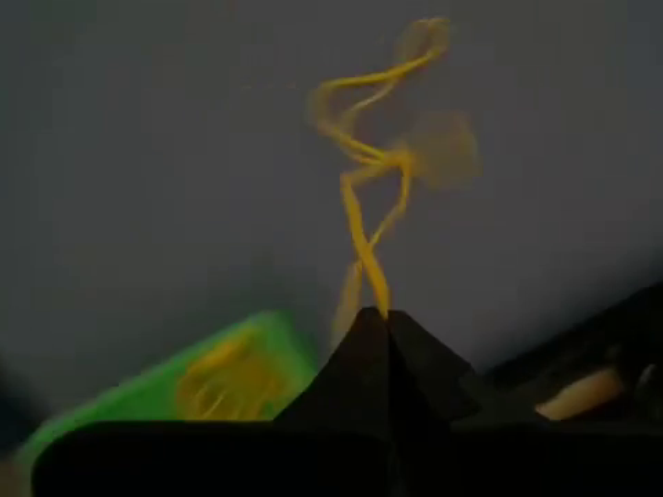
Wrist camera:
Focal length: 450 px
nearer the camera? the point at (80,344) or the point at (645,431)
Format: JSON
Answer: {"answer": "point at (645,431)"}
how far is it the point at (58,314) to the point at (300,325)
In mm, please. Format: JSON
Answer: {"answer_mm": 148}
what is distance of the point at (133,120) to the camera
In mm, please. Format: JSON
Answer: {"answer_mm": 245}
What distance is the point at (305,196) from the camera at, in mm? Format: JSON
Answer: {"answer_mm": 249}
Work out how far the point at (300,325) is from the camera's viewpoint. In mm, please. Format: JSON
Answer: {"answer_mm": 267}
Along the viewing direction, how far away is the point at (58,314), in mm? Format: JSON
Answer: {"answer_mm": 275}
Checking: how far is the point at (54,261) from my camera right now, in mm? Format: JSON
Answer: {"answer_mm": 267}
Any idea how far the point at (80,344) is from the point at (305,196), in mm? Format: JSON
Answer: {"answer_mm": 168}
